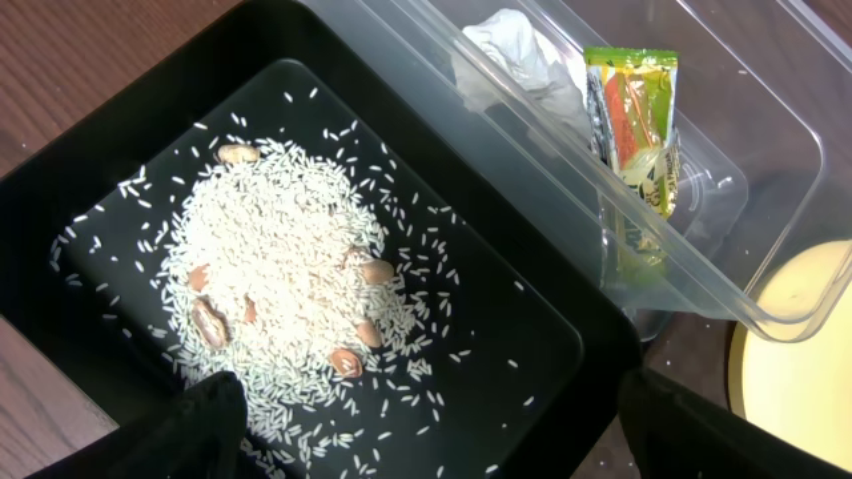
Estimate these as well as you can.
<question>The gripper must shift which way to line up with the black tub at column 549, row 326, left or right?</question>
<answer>Right.</answer>
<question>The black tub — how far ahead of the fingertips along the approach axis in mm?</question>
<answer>Roughly 131 millimeters ahead of the tips.</answer>
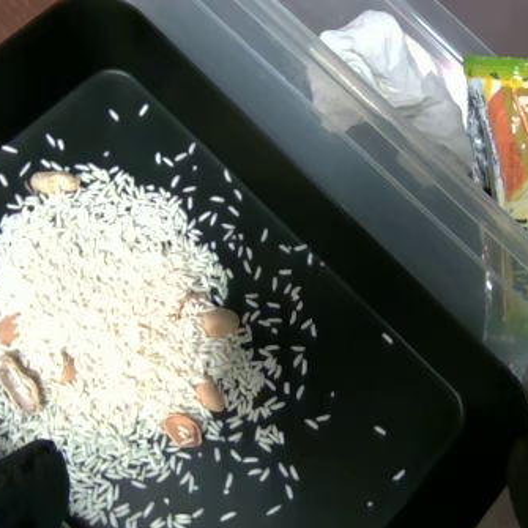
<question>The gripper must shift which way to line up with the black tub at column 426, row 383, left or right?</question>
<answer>Right.</answer>
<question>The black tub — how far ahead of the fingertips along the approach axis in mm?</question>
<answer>Roughly 132 millimeters ahead of the tips.</answer>
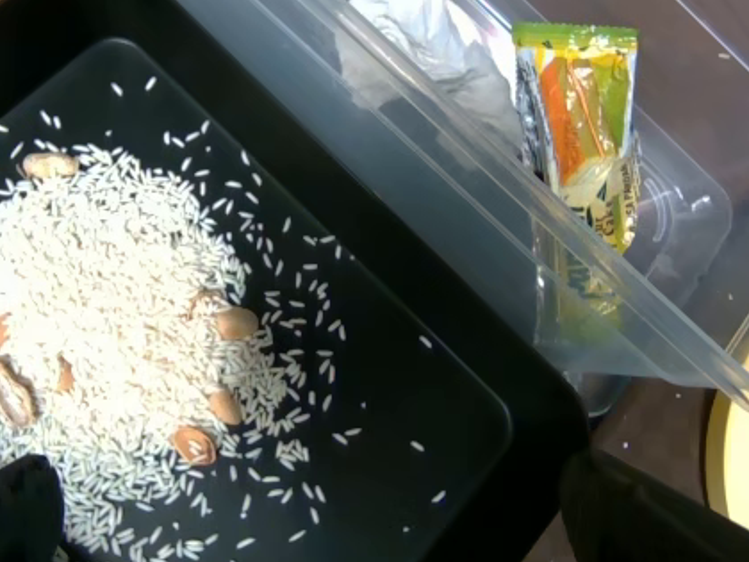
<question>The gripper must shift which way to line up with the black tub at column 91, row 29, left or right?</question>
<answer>Left.</answer>
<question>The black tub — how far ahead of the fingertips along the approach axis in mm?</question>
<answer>Roughly 188 millimeters ahead of the tips.</answer>
